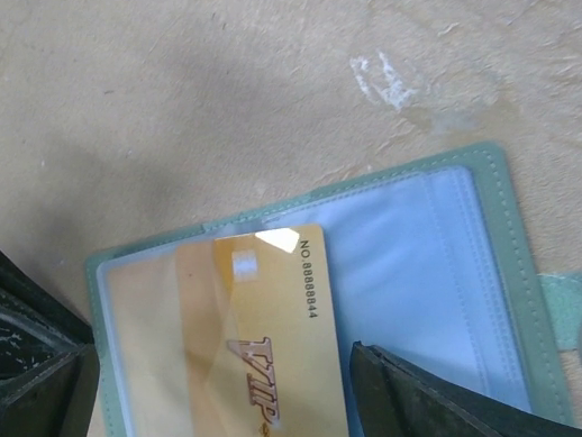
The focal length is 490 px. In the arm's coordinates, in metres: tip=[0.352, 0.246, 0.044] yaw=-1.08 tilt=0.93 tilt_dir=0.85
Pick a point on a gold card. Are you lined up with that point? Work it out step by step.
Gold card: at (260, 342)
Spot straight below the gripper: (253, 360)
Offset right in the picture: about 0.002 m
Offset up in the picture: about 0.006 m
Picture right, in the arm's axes = (cos(yaw), sin(yaw)) = (cos(-1.08), sin(-1.08)) = (0.471, -0.882)
Picture up, in the arm's axes = (-sin(yaw), cos(yaw)) = (0.882, 0.471)
Move = offset right * picture right + offset up * picture up = 0.002 * (0.471, -0.882) + 0.006 * (0.882, 0.471) = (0.006, 0.001) m
Target = tip + move = (0.352, 0.246) + (0.006, 0.001) = (0.358, 0.247) m
Distance to move = sqrt(0.006^2 + 0.001^2) = 0.006 m
Lined up (within 0.02 m)? 0.006 < 0.02, so yes
